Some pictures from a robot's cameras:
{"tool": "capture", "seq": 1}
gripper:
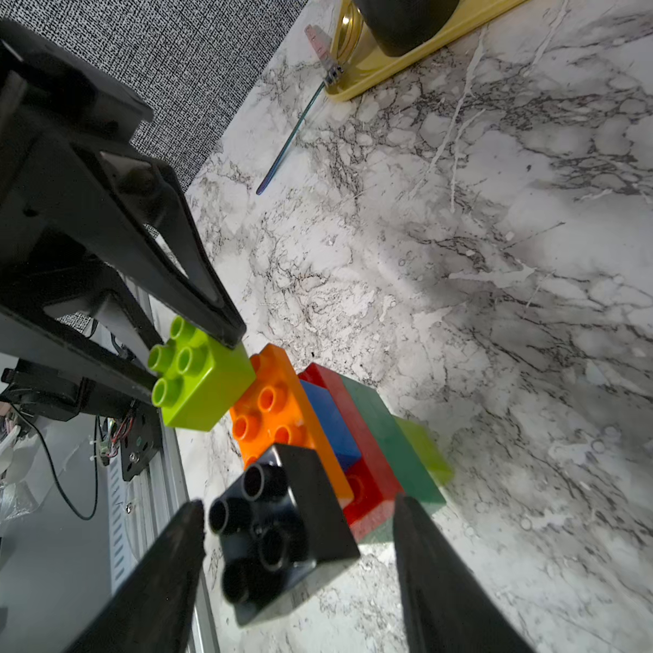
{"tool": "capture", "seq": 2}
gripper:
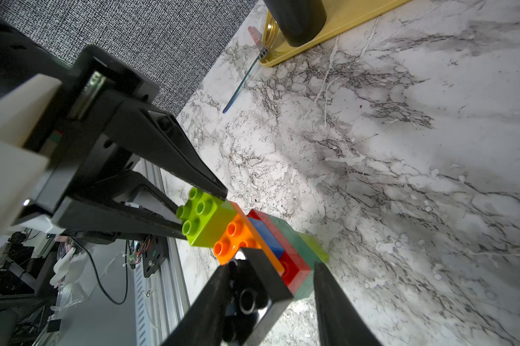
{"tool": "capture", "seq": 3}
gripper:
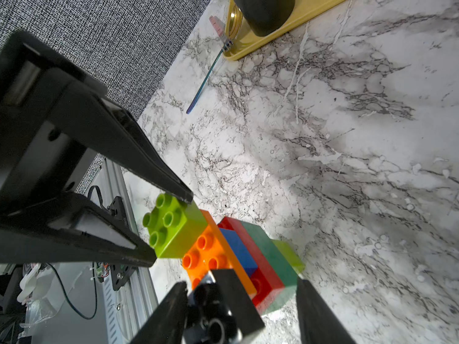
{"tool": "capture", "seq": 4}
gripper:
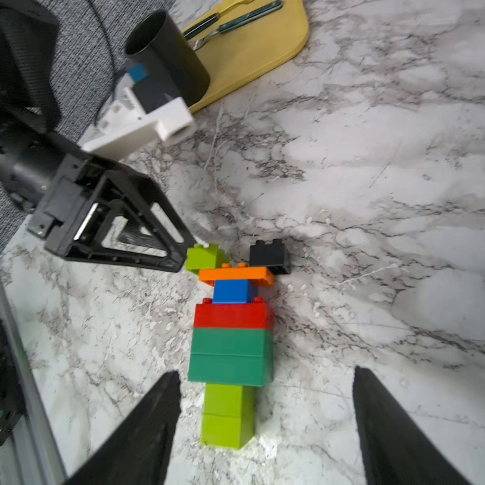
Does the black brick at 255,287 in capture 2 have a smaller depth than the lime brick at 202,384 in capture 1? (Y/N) Y.
